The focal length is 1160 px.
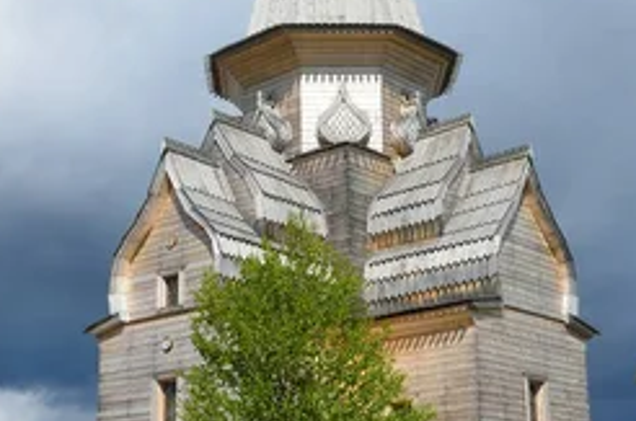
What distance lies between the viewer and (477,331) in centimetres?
2942

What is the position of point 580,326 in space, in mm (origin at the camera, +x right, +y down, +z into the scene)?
(7523, 3310, 33441)

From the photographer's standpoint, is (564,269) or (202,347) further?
(564,269)

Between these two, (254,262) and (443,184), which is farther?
(443,184)

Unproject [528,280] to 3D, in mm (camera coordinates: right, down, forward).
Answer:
(5790, 1898, 31962)

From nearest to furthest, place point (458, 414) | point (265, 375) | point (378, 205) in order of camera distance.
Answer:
point (265, 375) < point (458, 414) < point (378, 205)

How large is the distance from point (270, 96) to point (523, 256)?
10.2 meters

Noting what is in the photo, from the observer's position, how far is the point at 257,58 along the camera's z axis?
37.1 meters

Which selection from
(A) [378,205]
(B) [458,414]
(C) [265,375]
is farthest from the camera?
(A) [378,205]

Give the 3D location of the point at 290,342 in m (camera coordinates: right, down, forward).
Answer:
(-0.49, 2.39, 21.32)

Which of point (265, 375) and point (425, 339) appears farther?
point (425, 339)

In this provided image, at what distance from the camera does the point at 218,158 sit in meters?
34.2

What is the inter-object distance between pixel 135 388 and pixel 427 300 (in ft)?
27.1

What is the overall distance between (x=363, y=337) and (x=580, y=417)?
1300 centimetres

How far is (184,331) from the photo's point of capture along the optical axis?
3064 centimetres

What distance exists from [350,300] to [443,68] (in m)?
17.5

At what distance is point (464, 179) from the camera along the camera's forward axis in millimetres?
33947

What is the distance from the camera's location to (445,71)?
38827 mm

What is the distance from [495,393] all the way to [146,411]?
365 inches

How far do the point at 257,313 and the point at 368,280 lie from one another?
1167cm

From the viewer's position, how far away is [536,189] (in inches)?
1304

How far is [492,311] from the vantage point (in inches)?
1167

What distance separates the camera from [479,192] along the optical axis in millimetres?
33098
